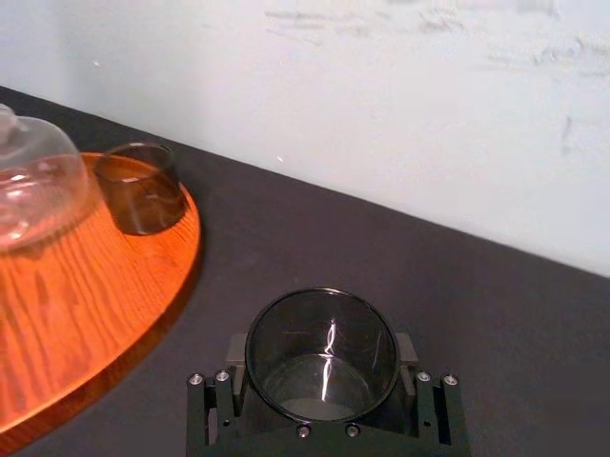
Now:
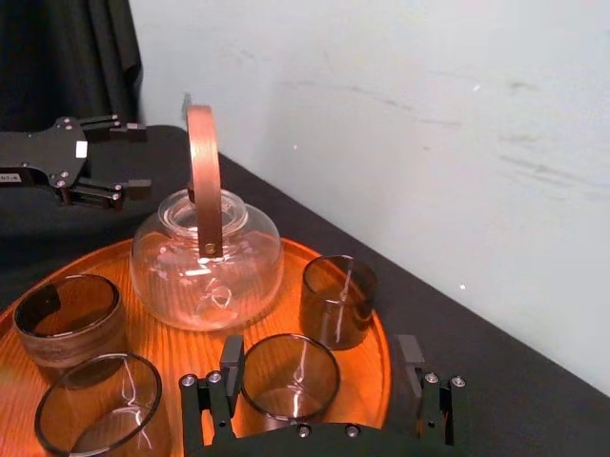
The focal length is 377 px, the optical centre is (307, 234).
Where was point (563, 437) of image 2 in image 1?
[358, 247]
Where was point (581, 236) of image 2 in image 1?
[346, 73]
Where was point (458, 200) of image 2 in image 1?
[250, 71]
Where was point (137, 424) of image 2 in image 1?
out of view
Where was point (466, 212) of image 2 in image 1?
[259, 82]
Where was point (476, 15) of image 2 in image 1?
out of view
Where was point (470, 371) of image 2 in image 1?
[284, 222]
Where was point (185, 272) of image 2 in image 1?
out of view
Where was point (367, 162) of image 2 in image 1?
[164, 57]
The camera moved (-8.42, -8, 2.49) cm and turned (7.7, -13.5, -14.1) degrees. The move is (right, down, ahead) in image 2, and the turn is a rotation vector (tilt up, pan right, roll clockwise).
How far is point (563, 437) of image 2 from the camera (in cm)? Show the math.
In image 1: (358, 247)
Lens distortion: small
Corrected for the turn = (358, 247) rotated by (-7.7, 13.5, 14.1) degrees = (442, 325)
Disparity in x = 442 - 563 = -121 px
Pixels from centre = 442 - 307 = 135 px
Depth = (focal length · move right - pixels from centre · move ahead) / disparity = (377 · (-8.42) - 135 · 2.49) / (-121) = (-3174.34 - 336.15) / (-121) = -3510.49 / (-121) = 29.0 cm
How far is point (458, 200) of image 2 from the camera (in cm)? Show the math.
In image 1: (250, 71)
Lens distortion: small
Corrected for the turn = (250, 71) rotated by (-7.7, 13.5, 14.1) degrees = (373, 130)
Disparity in x = 373 - 458 = -85 px
Pixels from centre = 373 - 307 = 66 px
Depth = (focal length · move right - pixels from centre · move ahead) / disparity = (377 · (-8.42) - 66 · 2.49) / (-85) = (-3174.34 - 164.34) / (-85) = -3338.68 / (-85) = 39.3 cm
